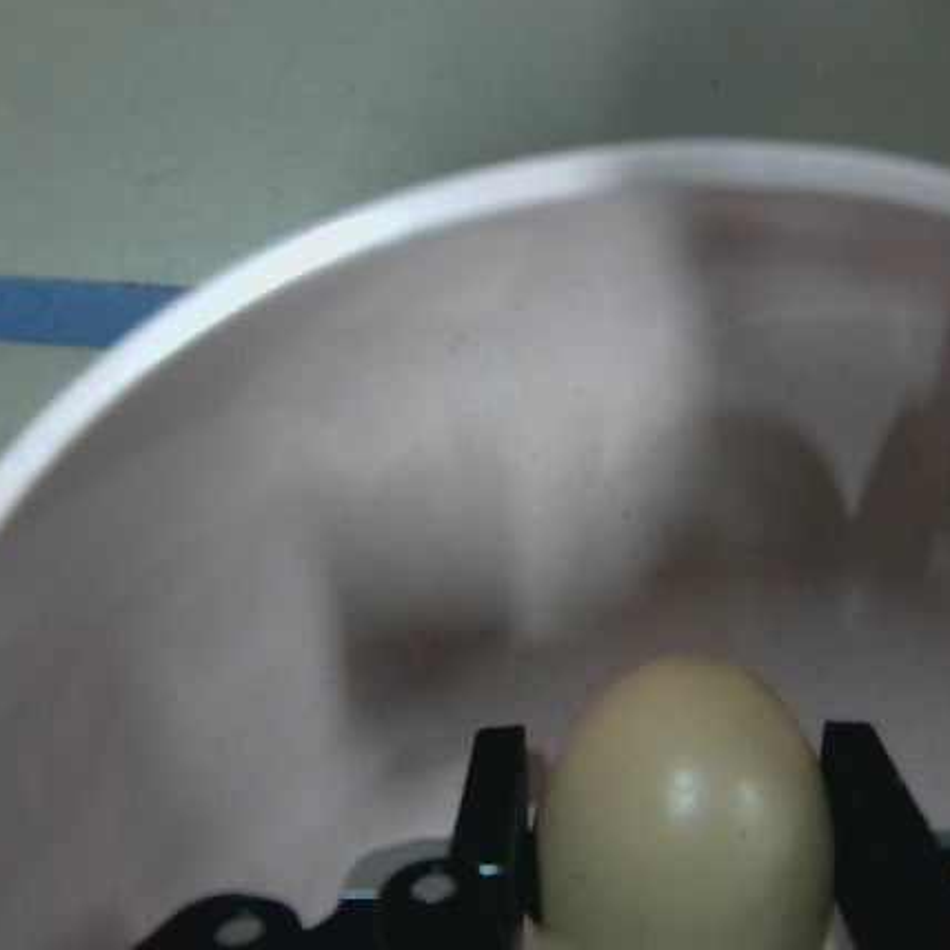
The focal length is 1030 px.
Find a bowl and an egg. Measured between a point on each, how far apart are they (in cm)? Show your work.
Bowl: pixel (880, 429), depth: about 15.2 cm
Egg: pixel (682, 815), depth: about 13.3 cm
Gap in the image plane: about 5.9 cm
Depth gap = 15.2 - 13.3 = 1.9 cm
Distance = sqrt(gap in the image plane^2 + depth gap^2) = sqrt(5.9^2 + 1.9^2) = 6.2 cm
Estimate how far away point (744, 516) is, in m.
0.157
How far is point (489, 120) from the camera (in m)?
0.149
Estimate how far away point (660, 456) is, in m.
0.153
